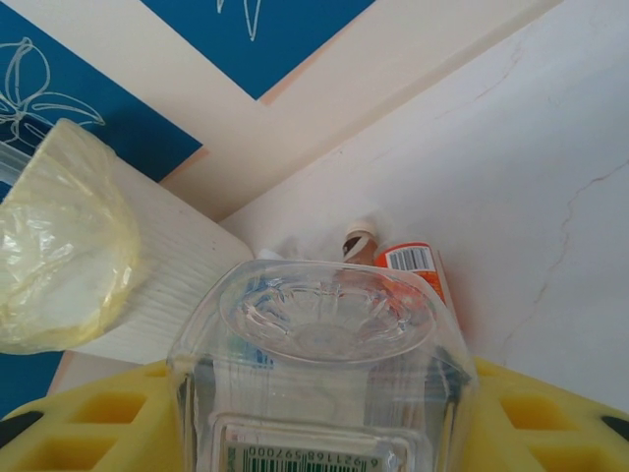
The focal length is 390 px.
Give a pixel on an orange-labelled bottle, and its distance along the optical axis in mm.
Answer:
[415, 261], 314 mm

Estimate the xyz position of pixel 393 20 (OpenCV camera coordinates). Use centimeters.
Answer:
(9.2, -24.5, 43.6)

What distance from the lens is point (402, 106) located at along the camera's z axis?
1.674 ft

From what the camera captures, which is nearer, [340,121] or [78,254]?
[78,254]

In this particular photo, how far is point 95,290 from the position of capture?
39.5cm

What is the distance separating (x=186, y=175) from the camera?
2.156ft

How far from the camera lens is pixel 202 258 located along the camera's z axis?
19.61 inches

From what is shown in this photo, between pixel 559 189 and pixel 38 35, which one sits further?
pixel 38 35

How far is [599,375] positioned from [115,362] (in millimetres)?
675

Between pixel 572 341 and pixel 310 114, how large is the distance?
0.416 meters

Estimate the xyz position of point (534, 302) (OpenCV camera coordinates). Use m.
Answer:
(0.168, 0.050, 0.290)

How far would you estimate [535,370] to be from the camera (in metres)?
0.269

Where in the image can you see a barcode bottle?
(324, 324)

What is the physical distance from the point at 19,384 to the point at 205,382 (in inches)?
25.45

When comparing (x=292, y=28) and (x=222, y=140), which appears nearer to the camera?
(x=292, y=28)

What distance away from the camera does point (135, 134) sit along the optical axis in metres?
0.590

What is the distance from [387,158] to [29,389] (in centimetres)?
60.2

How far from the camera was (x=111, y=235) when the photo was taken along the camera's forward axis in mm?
395

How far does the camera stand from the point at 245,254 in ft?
1.913
